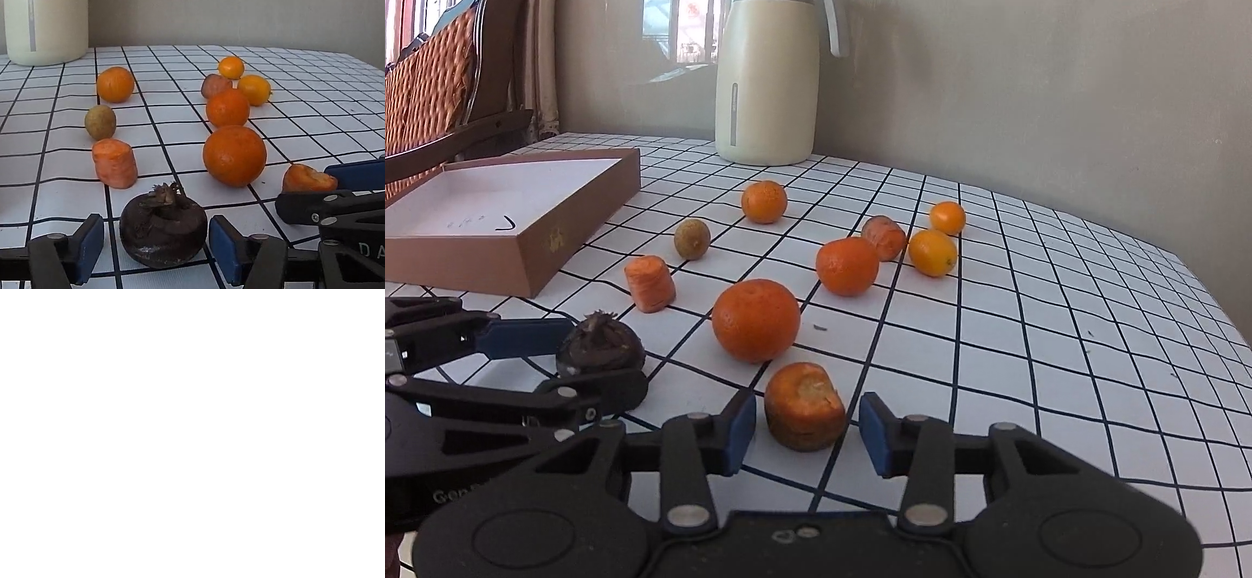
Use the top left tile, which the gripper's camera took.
What distance is the dark brown mangosteen near (x=163, y=230) from the camera at? Measure in millimeters. Format: JSON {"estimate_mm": 140}
23 millimetres wide hole, the dark brown mangosteen near (x=163, y=230) pass or not
Format: JSON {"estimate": false}
